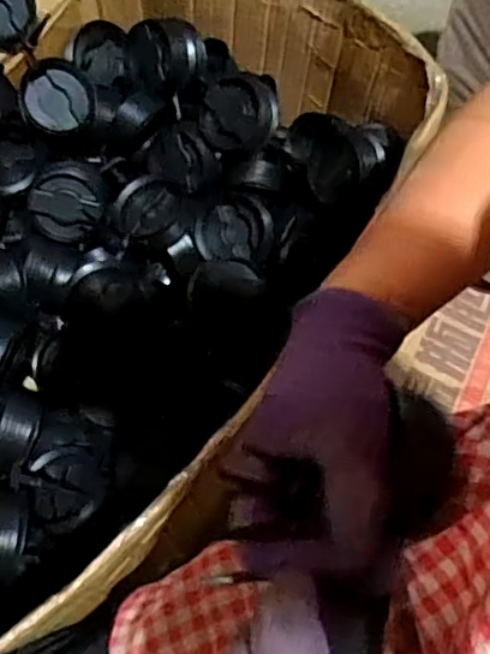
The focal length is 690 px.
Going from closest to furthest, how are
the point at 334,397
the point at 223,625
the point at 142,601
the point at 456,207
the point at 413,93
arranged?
the point at 334,397
the point at 456,207
the point at 223,625
the point at 142,601
the point at 413,93

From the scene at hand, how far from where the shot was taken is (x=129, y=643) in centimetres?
39.4

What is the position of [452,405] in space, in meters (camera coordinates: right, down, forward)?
(0.250, 0.095, 0.850)

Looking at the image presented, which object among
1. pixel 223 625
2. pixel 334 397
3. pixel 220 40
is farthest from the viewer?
pixel 220 40

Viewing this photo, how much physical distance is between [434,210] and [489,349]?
0.582m

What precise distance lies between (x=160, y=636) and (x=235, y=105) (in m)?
0.467

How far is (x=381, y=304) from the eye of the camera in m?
0.335

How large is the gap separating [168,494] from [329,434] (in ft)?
0.593

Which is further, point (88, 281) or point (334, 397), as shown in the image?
point (88, 281)

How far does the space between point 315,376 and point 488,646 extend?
0.123 m

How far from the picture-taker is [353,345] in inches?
12.60

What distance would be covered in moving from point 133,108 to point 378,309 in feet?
1.353

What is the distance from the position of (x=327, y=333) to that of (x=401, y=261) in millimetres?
53

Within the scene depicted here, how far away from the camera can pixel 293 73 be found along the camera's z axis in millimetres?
717

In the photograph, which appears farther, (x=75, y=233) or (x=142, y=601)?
(x=75, y=233)

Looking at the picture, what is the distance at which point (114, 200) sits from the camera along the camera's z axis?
676 mm

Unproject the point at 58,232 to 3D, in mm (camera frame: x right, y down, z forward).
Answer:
(-180, -91, 652)

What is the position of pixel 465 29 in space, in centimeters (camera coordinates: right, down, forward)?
(20.0, -27.0, 63.7)

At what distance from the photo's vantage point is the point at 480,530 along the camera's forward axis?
0.287m

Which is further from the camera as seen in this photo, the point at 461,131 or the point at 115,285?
the point at 115,285

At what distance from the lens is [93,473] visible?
62.4cm

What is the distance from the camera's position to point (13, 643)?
0.414m

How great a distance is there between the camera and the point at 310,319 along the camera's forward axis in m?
0.322
